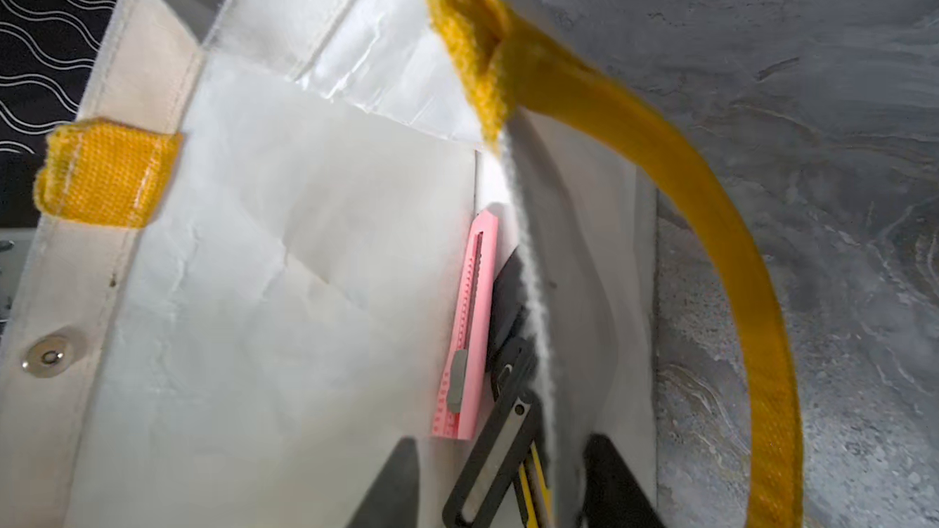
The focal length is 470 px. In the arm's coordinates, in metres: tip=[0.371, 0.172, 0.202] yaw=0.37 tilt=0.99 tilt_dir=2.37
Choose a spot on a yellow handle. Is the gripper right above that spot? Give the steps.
Yellow handle: pixel (481, 43)
Going straight down, the gripper lands at: (707, 434)
Offset right in the picture ≈ 0.018 m (measured in the arm's xy plane; from this camera angle, the point appears left of the landing spot)
Offset up in the picture ≈ 0.063 m
Picture right, in the arm's axes = (cos(yaw), sin(yaw)) = (cos(0.37), sin(0.37)) = (0.932, 0.362)
Picture up, in the arm's axes = (-sin(yaw), cos(yaw)) = (-0.362, 0.932)
Move = offset right × picture right + offset up × picture up = 0.018 × (0.932, 0.362) + 0.063 × (-0.362, 0.932) = (-0.006, 0.065) m
Goal = tip + move = (0.371, 0.172) + (-0.006, 0.065) = (0.365, 0.237) m
Distance to move = √((-0.006)² + 0.065²) = 0.065 m
Lined up (within 0.02 m)? 0.065 ≥ 0.02, so no
